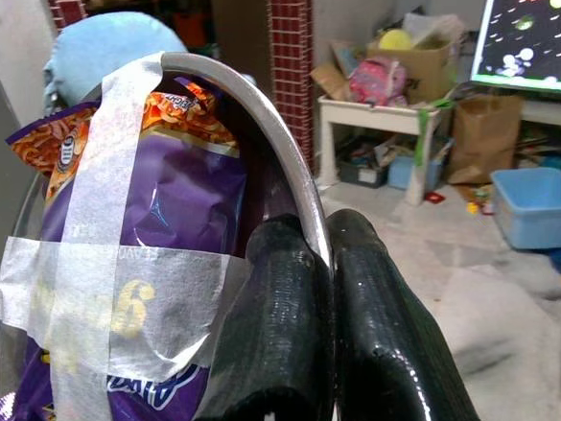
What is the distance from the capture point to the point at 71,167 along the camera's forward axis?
13.3 cm

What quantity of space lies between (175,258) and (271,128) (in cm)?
4.4

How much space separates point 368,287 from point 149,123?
0.273 ft

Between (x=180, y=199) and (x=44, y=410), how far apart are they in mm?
87

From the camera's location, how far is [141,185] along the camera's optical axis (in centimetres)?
11.1

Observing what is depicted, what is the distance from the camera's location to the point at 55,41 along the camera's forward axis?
2.744 feet

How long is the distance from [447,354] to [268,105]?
76mm

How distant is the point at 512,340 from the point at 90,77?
1.176 meters

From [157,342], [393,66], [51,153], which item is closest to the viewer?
[157,342]

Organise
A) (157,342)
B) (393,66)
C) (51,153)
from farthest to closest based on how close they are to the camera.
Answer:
(393,66) > (51,153) > (157,342)

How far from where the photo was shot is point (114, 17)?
804 mm

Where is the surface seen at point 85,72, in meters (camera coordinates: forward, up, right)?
(0.785, 0.278, -0.391)

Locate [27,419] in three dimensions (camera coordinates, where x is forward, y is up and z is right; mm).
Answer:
(134, -71, -86)

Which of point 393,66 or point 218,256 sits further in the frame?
point 393,66

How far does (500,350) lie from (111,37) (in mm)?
1161

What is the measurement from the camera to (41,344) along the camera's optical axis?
12.8cm

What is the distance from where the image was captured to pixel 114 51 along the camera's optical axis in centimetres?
78.7

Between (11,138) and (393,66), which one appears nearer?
(11,138)

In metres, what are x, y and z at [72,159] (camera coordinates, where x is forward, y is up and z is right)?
(0.135, 0.017, -0.072)

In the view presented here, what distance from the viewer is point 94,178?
4.73 inches

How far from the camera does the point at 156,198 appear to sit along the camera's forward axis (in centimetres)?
10.9

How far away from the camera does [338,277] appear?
0.076 m

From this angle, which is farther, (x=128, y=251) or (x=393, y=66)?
(x=393, y=66)
